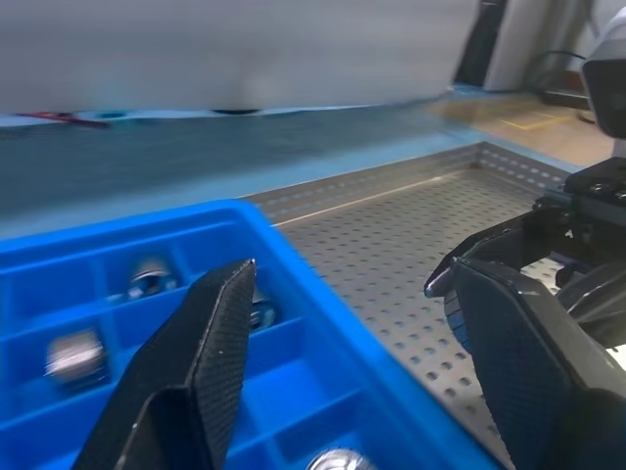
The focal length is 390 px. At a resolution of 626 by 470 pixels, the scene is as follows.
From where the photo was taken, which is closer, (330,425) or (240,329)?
(240,329)

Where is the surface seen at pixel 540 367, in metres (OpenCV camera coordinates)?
(0.040, 0.023, 0.067)

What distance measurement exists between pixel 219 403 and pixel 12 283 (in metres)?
0.234

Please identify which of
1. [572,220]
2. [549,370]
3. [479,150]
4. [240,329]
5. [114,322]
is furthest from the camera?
[479,150]

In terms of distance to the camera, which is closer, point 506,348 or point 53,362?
point 506,348

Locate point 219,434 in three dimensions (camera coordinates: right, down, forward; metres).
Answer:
(-0.017, 0.036, 0.070)

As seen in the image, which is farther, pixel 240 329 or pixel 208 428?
pixel 240 329

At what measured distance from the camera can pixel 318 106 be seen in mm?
785

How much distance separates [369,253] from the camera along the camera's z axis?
1.204 feet

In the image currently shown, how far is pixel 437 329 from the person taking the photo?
284mm

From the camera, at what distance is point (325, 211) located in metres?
0.428

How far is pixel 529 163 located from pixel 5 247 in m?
0.558

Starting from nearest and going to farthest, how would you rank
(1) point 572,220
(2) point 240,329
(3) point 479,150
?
(2) point 240,329 < (1) point 572,220 < (3) point 479,150

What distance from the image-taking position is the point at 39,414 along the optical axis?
0.166 metres

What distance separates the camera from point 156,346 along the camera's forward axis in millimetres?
69

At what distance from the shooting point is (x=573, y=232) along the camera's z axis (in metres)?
0.160

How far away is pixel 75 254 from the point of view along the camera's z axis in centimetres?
25.4

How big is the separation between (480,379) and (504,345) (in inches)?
0.57

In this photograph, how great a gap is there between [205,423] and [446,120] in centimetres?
81.2

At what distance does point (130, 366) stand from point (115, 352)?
0.541 ft

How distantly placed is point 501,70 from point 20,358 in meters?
1.155

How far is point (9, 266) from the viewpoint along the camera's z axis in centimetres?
23.6

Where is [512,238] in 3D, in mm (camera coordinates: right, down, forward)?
(88, 1, 171)
